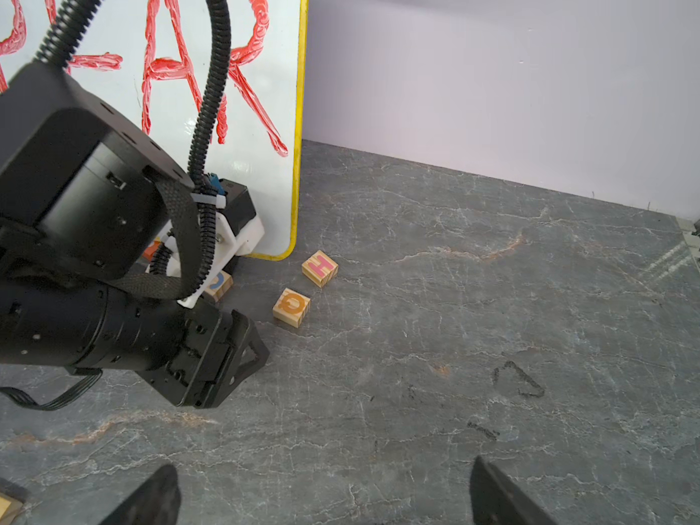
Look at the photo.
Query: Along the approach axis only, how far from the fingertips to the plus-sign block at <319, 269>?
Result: Roughly 11.5 in ahead of the tips.
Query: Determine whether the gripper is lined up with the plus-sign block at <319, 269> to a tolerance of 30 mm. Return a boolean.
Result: false
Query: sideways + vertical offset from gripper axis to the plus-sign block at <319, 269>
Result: You'd move 0.3 in to the left and 2.3 in down.
